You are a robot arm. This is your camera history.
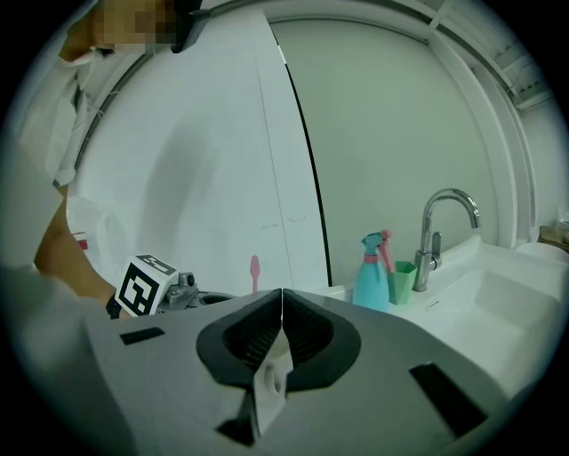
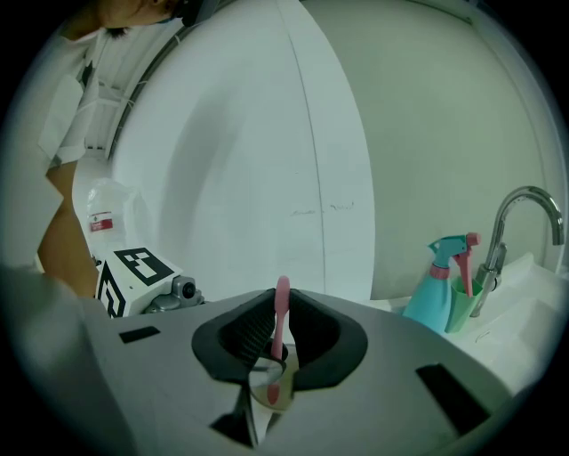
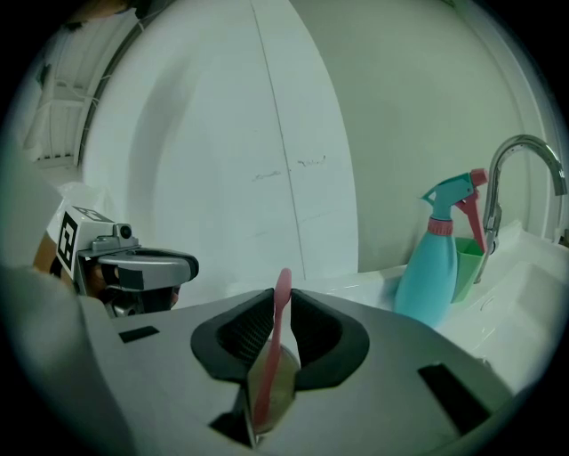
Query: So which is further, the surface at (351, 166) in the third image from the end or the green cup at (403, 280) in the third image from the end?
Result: surface at (351, 166) in the third image from the end
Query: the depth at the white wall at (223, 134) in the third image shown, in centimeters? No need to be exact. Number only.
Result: 20
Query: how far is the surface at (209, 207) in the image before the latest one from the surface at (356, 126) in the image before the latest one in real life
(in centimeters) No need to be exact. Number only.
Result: 38
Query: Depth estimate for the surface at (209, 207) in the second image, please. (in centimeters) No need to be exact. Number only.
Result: 33
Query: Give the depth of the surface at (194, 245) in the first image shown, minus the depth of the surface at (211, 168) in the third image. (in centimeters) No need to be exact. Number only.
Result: 15
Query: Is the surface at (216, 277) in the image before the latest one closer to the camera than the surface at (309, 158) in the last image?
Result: no
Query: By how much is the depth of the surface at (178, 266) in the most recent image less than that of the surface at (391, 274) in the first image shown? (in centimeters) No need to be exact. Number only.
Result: 14
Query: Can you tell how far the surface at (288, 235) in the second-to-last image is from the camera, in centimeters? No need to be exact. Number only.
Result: 27
